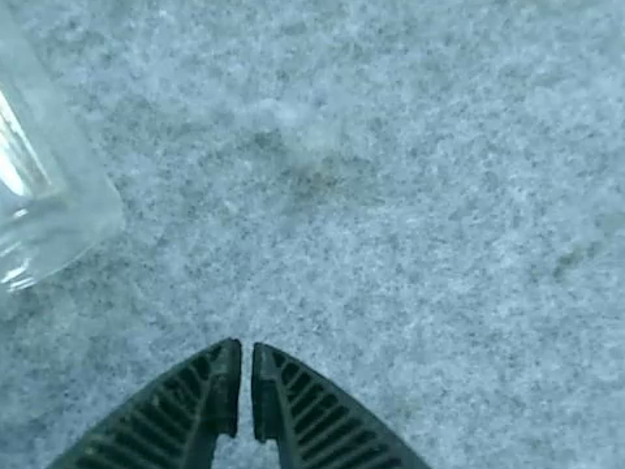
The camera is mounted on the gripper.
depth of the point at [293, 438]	9.5 centimeters.
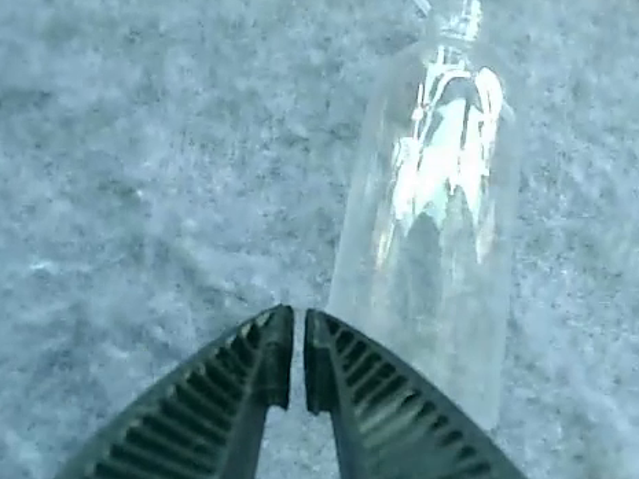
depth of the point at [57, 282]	15.4 centimeters.
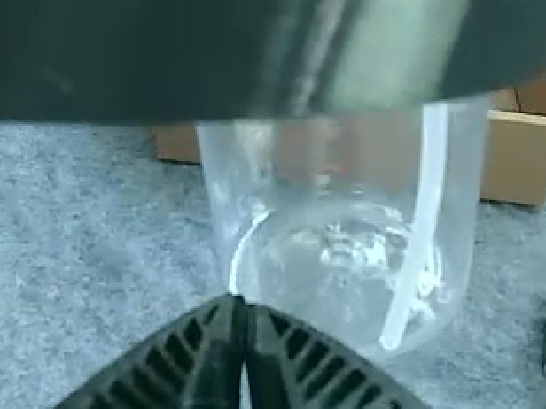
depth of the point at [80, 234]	28.1 centimeters.
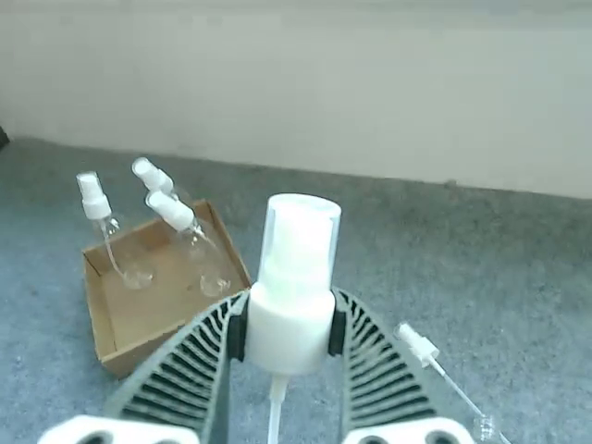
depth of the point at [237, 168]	60.5 centimeters.
